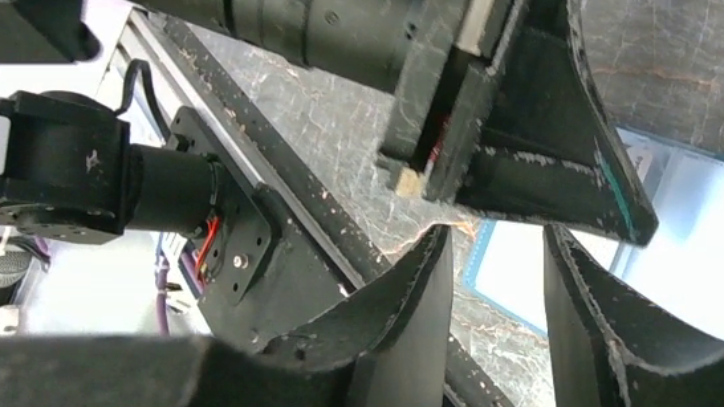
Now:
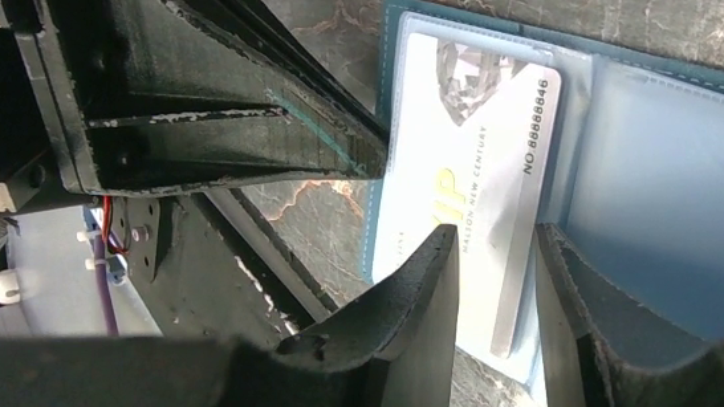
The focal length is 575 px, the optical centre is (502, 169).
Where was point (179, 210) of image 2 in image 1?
[283, 244]
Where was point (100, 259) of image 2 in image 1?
[161, 289]
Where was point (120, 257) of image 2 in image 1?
[197, 285]
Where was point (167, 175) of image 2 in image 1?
moved
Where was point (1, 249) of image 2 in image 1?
[15, 284]
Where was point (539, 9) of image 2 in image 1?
[650, 122]
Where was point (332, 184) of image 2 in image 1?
[459, 226]
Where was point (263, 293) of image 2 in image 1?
hidden
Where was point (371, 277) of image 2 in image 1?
[484, 294]
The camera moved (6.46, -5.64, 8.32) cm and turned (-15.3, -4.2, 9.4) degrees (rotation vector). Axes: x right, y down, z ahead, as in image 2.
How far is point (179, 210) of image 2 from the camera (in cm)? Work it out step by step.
Same point in image 1: (283, 244)
Lens distortion: small
With the camera's turn undone = (283, 244) rotated by (15.3, 4.2, -9.4) degrees = (334, 121)
Parallax in x = 334 - 179 = 155 px
Pixels from centre = 334 - 502 = -168 px
Depth = (focal length × move right - pixels from centre × move ahead) / parallax = (575 × 6.46 - (-168) × 8.32) / 155 = (3714.5 - (-1397.76)) / 155 = 5112.26 / 155 = 33.0 cm
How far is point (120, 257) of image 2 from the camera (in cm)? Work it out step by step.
Same point in image 1: (197, 285)
Lens distortion: small
With the camera's turn undone = (197, 285) rotated by (15.3, 4.2, -9.4) degrees = (266, 171)
Parallax in x = 266 - 120 = 146 px
Pixels from centre = 266 - 502 = -236 px
Depth = (focal length × move right - pixels from centre × move ahead) / parallax = (575 × 6.46 - (-236) × 8.32) / 146 = (3714.5 - (-1963.52)) / 146 = 5678.02 / 146 = 38.9 cm
